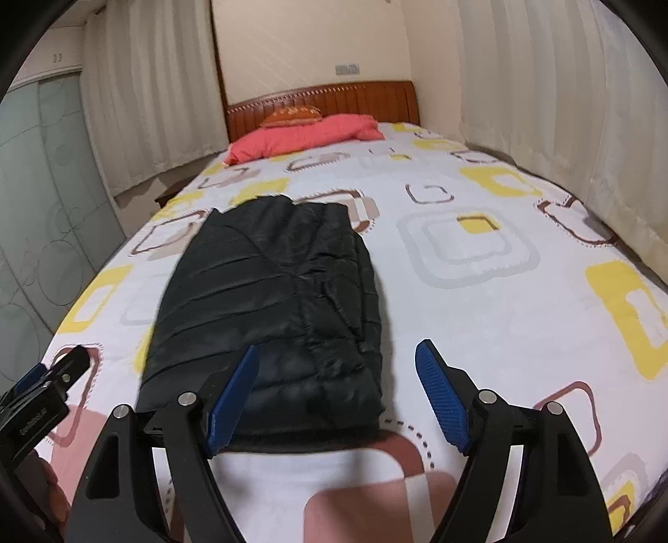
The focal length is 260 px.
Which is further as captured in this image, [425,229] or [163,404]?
[425,229]

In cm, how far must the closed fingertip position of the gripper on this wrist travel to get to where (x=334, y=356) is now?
4.9

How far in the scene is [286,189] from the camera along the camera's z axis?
73.2 cm

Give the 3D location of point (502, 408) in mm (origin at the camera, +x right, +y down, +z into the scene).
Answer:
(54, 42, 64)

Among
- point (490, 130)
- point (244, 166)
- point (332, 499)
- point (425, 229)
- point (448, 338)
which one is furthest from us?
point (244, 166)

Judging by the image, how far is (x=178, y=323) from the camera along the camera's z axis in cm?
21.6

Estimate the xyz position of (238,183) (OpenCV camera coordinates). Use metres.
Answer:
(-0.385, -0.381, 0.900)

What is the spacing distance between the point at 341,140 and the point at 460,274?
115.1 centimetres

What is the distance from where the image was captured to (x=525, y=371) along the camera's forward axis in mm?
215

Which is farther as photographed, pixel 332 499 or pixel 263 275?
pixel 263 275

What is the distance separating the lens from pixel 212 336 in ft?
0.635

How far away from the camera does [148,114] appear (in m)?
1.209

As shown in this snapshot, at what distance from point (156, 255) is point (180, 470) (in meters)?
0.651

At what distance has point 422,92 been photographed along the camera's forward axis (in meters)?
1.359

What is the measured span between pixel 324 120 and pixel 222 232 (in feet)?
4.162

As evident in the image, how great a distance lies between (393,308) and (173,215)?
2.744ft

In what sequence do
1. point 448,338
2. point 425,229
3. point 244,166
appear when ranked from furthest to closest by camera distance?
point 244,166 → point 425,229 → point 448,338

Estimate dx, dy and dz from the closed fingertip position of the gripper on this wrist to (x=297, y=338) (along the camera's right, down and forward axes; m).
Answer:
(-0.030, 0.005, 0.054)

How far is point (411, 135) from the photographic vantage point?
4.268 feet

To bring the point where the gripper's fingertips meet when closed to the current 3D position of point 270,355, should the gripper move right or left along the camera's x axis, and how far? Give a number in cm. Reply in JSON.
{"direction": "left", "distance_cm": 4.8}

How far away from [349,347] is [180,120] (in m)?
2.104

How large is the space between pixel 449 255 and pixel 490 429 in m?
0.369

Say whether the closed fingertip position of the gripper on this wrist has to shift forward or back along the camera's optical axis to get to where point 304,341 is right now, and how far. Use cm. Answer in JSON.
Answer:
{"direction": "forward", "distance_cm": 5.2}

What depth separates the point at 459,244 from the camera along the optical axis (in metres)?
0.408

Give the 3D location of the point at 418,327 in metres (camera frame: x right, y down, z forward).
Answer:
(0.098, 0.055, 0.293)

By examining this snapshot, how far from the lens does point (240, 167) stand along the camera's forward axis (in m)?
1.178

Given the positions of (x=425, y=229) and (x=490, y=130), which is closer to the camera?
(x=425, y=229)
